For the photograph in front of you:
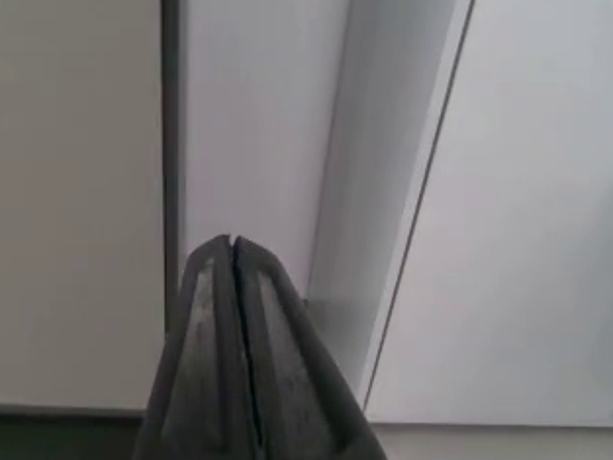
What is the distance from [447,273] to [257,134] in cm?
28.2

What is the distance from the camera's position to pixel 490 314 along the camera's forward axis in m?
0.59

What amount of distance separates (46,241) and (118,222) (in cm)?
6.3

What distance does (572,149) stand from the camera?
0.51 m

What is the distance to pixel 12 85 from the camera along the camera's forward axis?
41.9cm

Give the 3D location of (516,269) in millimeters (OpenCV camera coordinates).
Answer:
(168, 34, 569)

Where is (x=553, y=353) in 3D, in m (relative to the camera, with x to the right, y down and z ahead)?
(0.223, 0.116, 0.639)

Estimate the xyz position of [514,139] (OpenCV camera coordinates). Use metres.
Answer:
(0.142, -0.062, 0.497)

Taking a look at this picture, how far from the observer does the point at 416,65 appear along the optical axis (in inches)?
19.32

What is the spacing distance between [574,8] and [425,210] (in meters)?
0.16

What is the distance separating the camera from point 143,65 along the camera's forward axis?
16.78 inches

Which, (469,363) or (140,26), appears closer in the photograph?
(140,26)

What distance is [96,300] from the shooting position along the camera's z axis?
535mm

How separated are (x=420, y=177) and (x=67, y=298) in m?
0.30

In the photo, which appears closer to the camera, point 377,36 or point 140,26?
point 140,26

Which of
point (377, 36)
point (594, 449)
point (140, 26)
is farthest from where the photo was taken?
point (594, 449)

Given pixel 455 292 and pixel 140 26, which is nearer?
pixel 140 26

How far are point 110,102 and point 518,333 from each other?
0.41m

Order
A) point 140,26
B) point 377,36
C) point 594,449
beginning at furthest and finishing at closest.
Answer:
point 594,449 > point 377,36 > point 140,26

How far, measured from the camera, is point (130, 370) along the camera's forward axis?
590 mm

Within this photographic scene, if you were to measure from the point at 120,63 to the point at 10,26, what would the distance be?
0.244 ft

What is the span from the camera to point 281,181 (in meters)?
0.78

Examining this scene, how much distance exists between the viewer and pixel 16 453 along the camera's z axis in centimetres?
68.7
